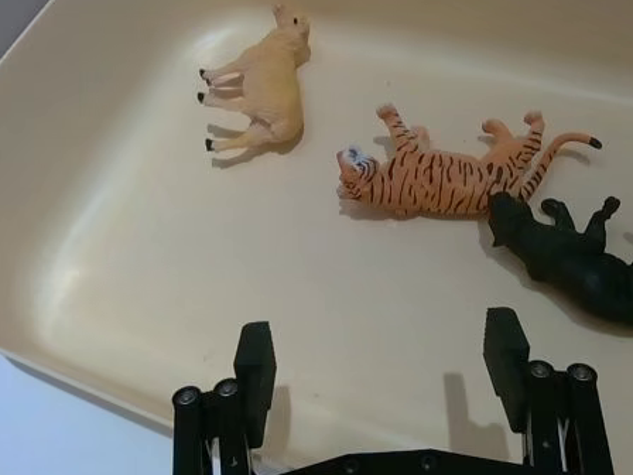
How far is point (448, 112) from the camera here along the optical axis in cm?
29.9

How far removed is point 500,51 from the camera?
0.30 metres

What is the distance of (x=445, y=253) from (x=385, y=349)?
0.181 ft

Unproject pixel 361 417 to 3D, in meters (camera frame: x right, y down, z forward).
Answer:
(0.019, 0.076, 0.236)

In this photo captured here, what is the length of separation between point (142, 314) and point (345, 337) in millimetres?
96

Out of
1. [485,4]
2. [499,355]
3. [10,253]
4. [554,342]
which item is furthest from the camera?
[485,4]

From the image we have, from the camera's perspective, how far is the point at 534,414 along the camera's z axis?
14.2 centimetres

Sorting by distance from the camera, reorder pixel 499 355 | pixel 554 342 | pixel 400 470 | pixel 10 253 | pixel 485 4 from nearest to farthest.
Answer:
pixel 400 470 < pixel 499 355 < pixel 554 342 < pixel 10 253 < pixel 485 4

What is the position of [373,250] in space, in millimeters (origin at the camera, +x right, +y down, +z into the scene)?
(28, 6, 271)

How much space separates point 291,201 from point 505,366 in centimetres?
15.8

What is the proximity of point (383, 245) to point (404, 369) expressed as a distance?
61mm

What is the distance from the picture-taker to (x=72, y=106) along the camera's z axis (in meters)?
0.28

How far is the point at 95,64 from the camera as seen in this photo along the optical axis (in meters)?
0.28

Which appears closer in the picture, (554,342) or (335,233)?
(554,342)

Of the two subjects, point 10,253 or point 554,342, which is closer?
point 554,342

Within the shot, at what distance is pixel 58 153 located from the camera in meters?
0.28

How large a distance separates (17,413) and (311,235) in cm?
15.8

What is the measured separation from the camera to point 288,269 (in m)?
0.27

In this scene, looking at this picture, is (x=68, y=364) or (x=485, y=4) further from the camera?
(x=485, y=4)

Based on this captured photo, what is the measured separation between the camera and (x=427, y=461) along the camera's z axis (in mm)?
120

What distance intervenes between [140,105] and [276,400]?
0.18 m

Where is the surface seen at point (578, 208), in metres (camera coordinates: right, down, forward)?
(0.129, -0.014, 0.266)

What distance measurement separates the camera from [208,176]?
0.30 meters
